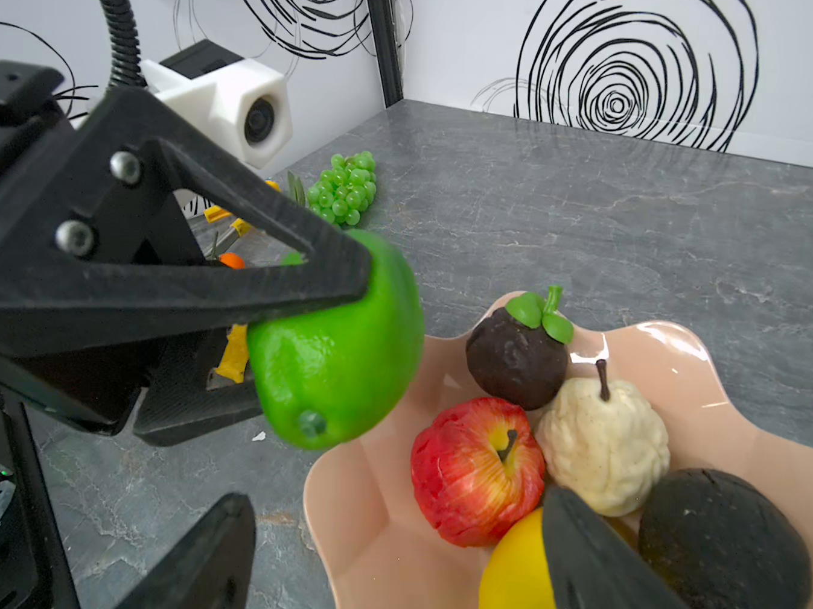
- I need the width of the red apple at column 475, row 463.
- About 2.8 in.
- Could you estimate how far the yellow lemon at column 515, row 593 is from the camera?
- About 6.8 in.
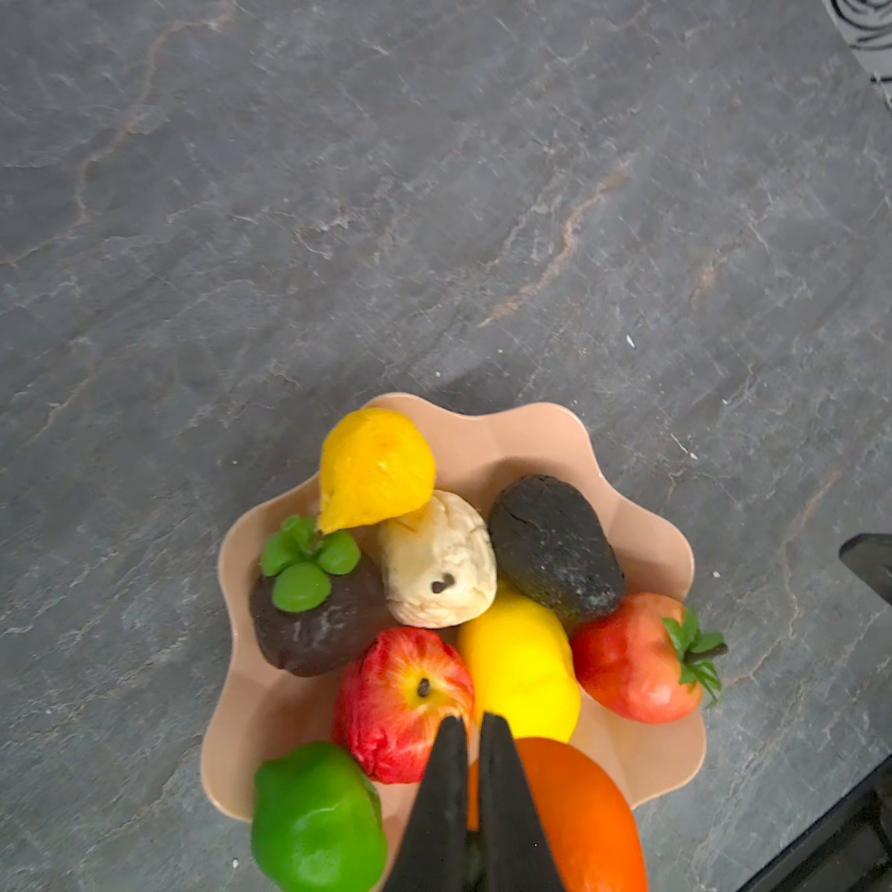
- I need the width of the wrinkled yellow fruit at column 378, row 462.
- About 2.0 in.
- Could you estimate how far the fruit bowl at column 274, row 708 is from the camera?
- About 9.8 in.
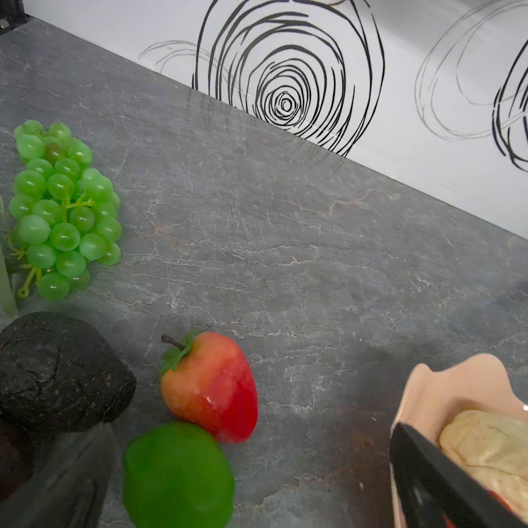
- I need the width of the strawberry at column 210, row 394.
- About 2.4 in.
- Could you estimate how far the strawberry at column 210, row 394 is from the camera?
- About 7.2 in.
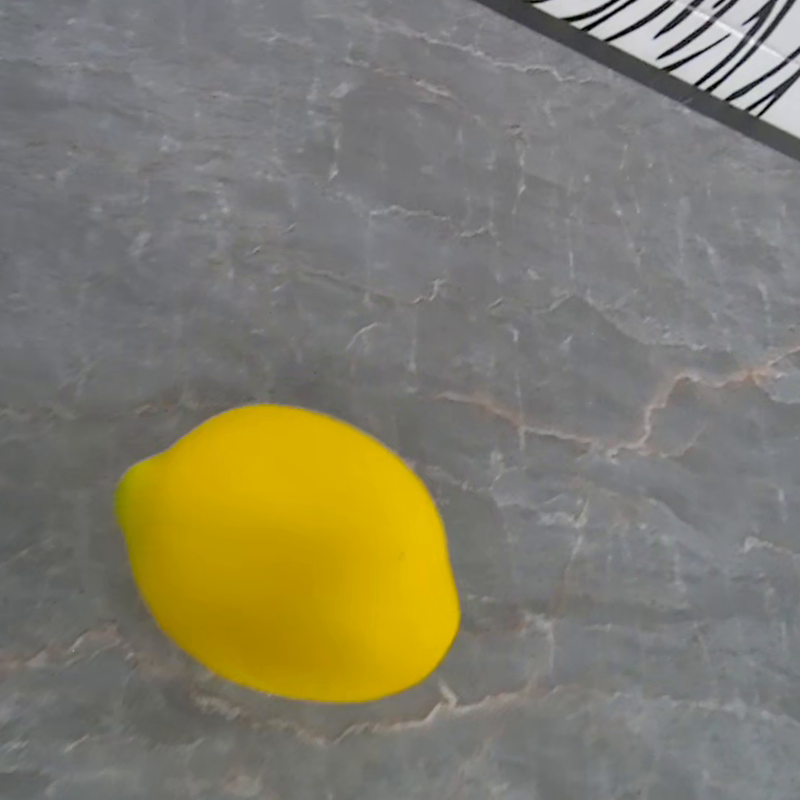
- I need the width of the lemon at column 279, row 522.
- About 2.9 in.
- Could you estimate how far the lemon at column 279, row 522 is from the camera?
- About 6.3 in.
